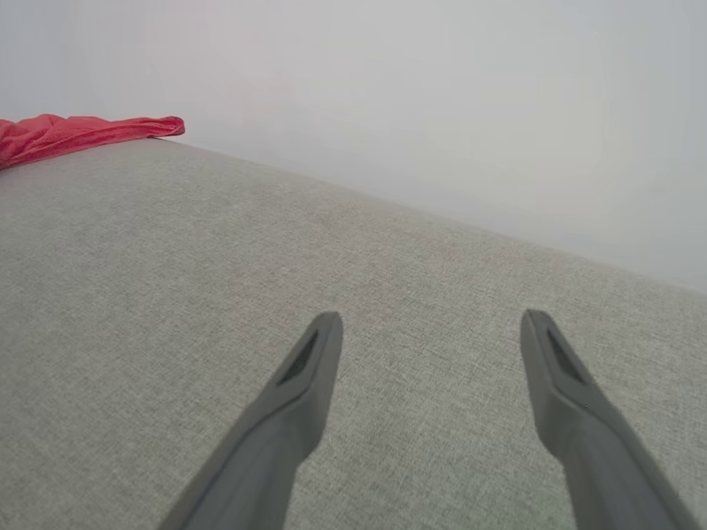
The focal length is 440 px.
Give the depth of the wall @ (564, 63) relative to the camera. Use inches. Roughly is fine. 14 in
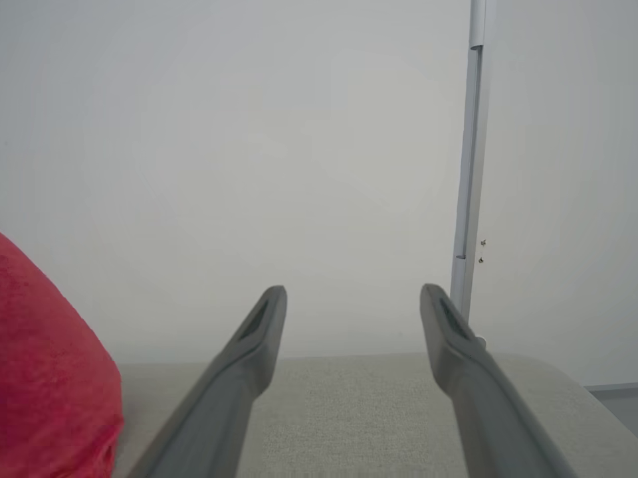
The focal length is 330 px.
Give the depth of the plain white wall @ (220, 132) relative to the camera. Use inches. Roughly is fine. 22 in
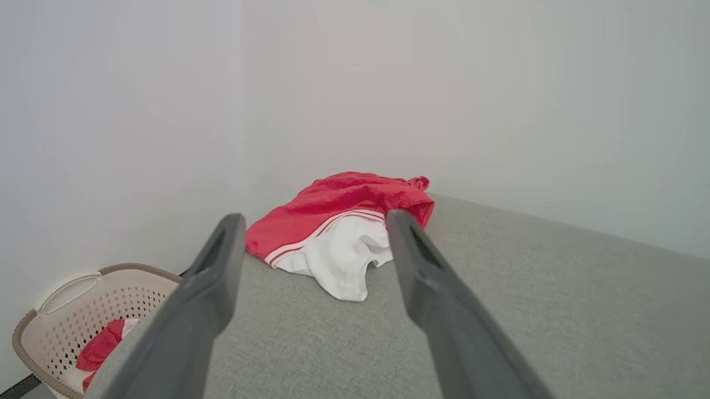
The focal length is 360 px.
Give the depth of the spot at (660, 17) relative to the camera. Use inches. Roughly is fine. 21 in
